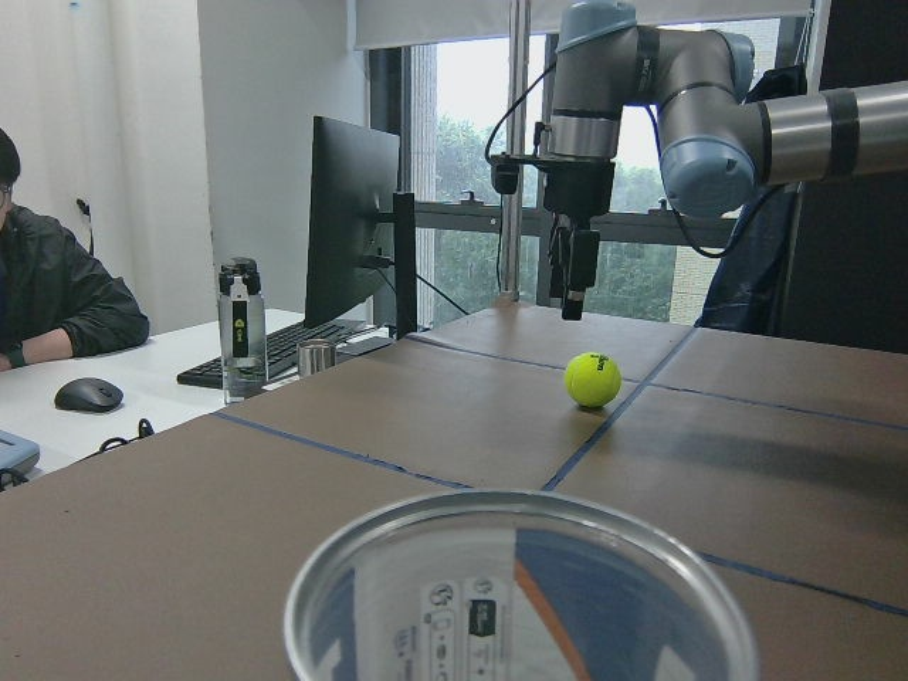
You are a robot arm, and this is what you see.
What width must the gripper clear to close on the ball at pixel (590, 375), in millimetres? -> 65 mm.
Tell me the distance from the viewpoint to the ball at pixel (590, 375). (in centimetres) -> 77.9 cm.
